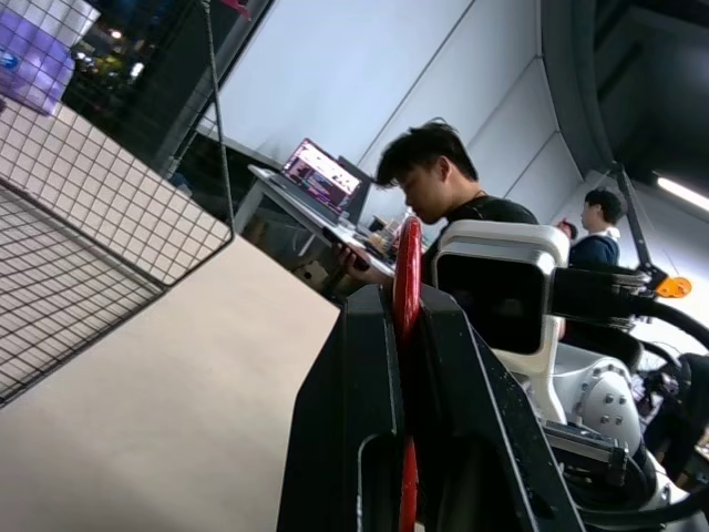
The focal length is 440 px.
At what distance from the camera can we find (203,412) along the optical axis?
10.20 inches

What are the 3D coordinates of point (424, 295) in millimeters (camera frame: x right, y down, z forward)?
(13, 5, 83)

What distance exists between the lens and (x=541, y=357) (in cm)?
16.4

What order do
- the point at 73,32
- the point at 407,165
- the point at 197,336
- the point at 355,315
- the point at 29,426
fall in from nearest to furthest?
the point at 355,315 → the point at 29,426 → the point at 197,336 → the point at 73,32 → the point at 407,165

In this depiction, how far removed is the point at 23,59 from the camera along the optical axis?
1.556 feet

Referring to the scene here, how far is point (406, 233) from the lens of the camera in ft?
0.29

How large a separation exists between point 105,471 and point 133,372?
0.232ft

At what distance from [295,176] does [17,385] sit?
1.50 meters

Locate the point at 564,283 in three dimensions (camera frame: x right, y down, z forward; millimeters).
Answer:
(69, 5, 145)

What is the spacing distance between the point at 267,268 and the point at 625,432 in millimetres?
426

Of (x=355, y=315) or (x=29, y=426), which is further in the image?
(x=29, y=426)

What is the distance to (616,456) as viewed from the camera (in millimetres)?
156

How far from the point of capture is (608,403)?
0.24 meters

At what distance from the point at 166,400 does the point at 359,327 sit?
8.68 inches

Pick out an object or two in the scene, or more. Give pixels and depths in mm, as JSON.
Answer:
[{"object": "opener", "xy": [406, 277], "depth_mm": 84}]

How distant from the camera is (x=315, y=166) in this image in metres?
1.65

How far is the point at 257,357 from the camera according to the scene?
355 mm

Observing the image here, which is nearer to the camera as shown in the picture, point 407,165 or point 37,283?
point 37,283
